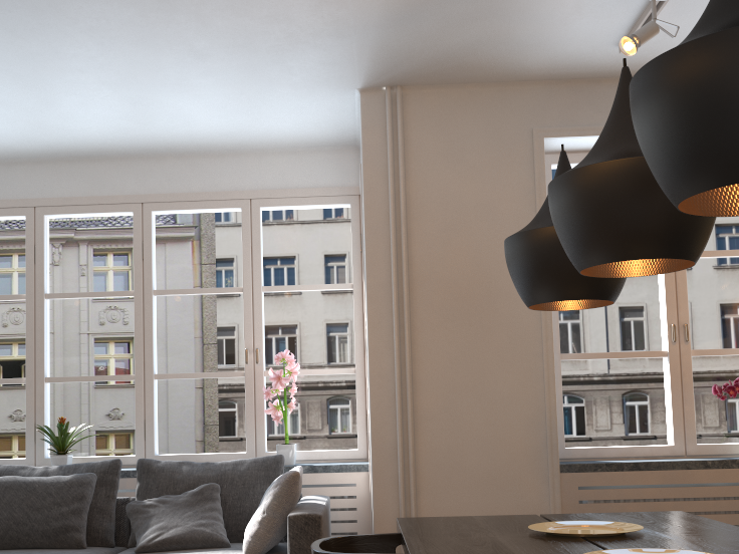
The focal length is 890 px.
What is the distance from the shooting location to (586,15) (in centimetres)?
403

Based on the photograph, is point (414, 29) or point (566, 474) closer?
point (414, 29)

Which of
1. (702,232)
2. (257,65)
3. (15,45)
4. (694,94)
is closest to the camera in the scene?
(694,94)

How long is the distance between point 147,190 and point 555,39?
2.71 metres

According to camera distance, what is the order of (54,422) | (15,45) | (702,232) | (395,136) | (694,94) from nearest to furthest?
(694,94), (702,232), (15,45), (395,136), (54,422)

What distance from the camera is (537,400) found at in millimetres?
4502

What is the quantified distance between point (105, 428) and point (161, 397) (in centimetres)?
433

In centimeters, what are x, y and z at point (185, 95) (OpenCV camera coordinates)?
(-97, -95, 473)

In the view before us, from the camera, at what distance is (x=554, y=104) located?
4.76 m

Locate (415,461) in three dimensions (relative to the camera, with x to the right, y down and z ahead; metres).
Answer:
(0.23, 0.93, 4.45)

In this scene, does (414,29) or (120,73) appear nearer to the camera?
(414,29)

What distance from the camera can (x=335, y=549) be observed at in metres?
2.88

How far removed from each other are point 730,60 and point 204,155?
4566mm

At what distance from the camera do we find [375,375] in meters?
4.51

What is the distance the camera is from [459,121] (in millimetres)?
4738

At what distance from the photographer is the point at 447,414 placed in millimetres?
4487

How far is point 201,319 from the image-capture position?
5994 cm

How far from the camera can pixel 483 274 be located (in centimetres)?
461

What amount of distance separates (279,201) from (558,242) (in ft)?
10.1

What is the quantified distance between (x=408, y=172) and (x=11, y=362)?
6122 cm

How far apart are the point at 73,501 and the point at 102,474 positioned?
0.26 m

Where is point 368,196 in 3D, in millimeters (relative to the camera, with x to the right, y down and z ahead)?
(-5, -416, 4670)

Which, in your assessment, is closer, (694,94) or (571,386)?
(694,94)
